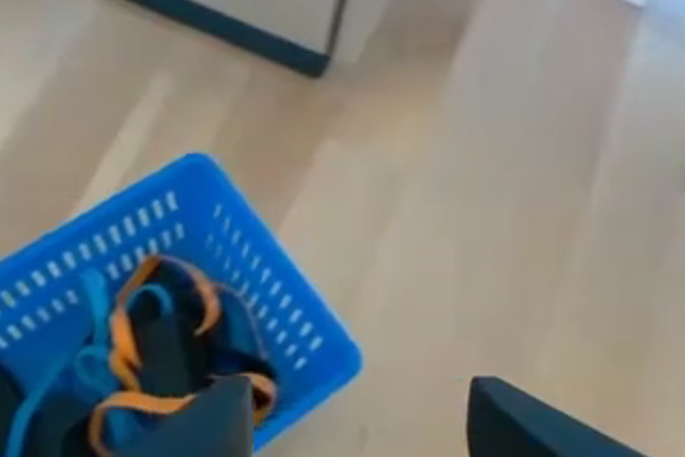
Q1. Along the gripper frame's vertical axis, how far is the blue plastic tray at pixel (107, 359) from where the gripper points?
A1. 0.068 meters down.

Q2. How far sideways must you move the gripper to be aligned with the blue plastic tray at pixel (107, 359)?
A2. 0.087 meters left.

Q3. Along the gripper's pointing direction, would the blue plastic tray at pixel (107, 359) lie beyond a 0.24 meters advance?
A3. No.

